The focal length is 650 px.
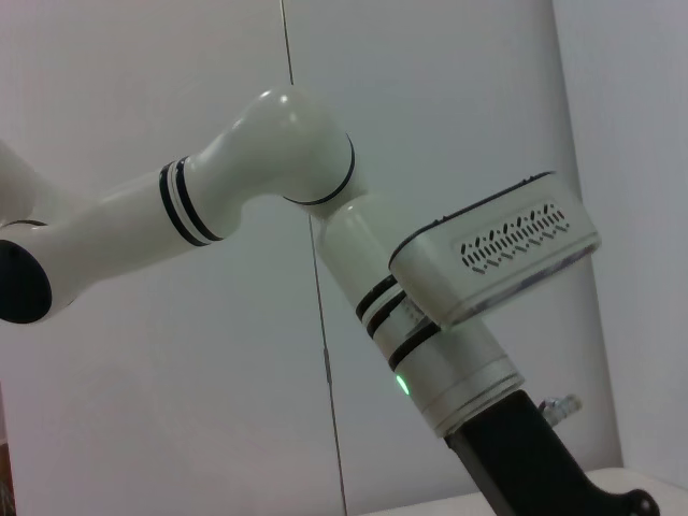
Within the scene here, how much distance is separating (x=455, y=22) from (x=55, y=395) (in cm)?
70.7

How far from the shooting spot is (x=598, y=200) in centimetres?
89.5

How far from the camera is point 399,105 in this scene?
2.865ft

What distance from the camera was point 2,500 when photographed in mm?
1749

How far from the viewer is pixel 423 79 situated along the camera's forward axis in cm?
88.0

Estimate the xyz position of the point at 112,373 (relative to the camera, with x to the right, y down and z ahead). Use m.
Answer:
(-0.297, 0.141, 0.815)

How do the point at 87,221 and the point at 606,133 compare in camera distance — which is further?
the point at 606,133

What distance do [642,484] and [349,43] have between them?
68.0cm

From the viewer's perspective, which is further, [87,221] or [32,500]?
[32,500]

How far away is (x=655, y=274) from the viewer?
813mm

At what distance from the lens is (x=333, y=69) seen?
0.857 m

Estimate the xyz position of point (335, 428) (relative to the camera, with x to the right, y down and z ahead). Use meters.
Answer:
(-0.020, 0.221, 0.856)

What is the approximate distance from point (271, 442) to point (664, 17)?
2.281 ft

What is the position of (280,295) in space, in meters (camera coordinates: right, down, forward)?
(-0.093, 0.046, 0.851)

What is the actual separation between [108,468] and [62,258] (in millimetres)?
460

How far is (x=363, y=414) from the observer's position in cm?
86.1

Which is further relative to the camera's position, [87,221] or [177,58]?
[177,58]

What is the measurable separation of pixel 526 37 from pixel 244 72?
39.3cm

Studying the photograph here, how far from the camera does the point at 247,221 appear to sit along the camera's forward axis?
843 millimetres

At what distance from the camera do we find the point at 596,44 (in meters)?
0.859

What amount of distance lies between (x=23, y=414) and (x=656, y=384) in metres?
0.786
